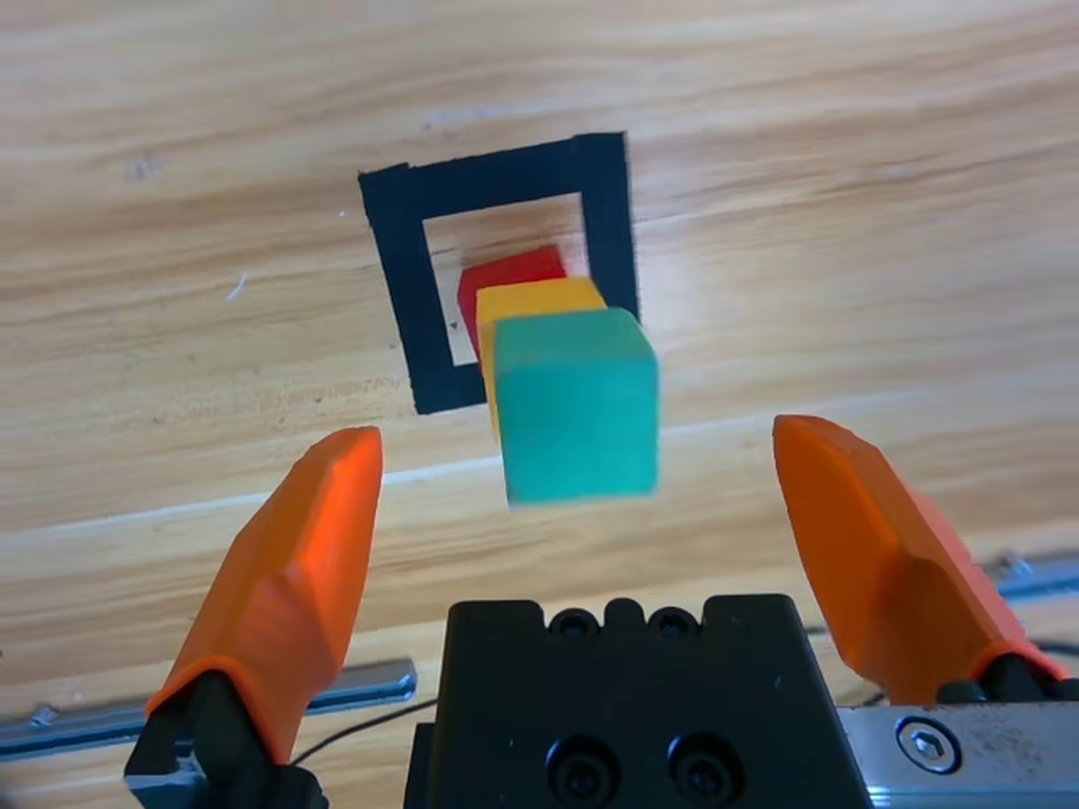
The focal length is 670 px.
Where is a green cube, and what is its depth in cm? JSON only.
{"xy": [577, 403], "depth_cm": 16.4}
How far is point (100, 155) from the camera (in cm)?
24.3
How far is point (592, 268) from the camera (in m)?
0.271
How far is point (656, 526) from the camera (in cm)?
32.9
